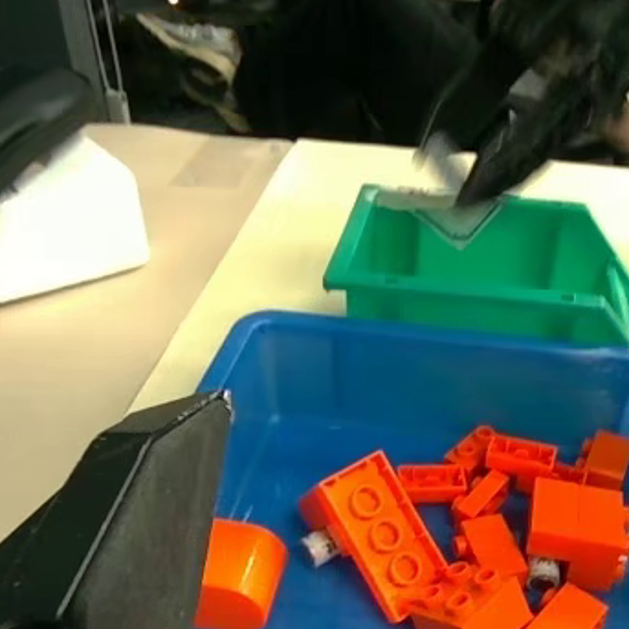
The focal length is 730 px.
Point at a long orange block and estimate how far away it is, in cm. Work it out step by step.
Pixel: (360, 505)
Opposite edges: (334, 475), (425, 583)
Apparent span = sqrt((425 - 334)^2 + (583 - 475)^2) = 141 px
Physical span: about 5.4 cm
Distance = focal length * physical span / apparent span = 730 * 5.4 / 141 = 28.0 cm
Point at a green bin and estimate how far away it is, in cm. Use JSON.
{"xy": [558, 303], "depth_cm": 33.4}
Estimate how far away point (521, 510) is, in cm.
31.5
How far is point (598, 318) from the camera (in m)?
0.335
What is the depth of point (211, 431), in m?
0.093
